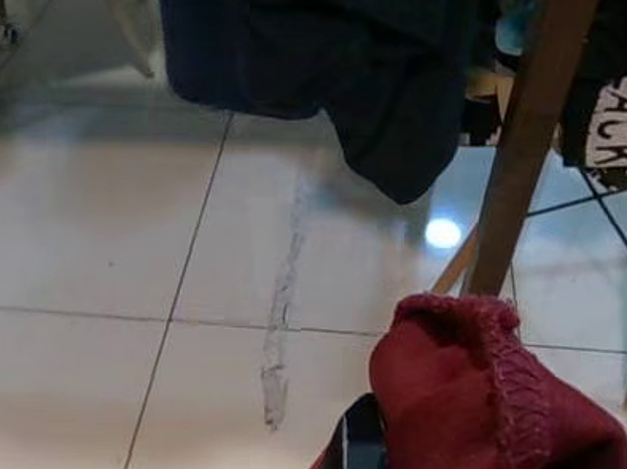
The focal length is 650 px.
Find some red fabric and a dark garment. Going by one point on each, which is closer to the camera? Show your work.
Red fabric: pixel (487, 428), depth ≈ 7.1 cm
Dark garment: pixel (357, 32), depth ≈ 45.0 cm
Comparison: 7.1 < 45.0
Closer to the camera: red fabric
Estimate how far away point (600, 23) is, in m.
0.602
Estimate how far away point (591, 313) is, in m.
1.052
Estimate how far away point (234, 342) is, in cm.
100.6
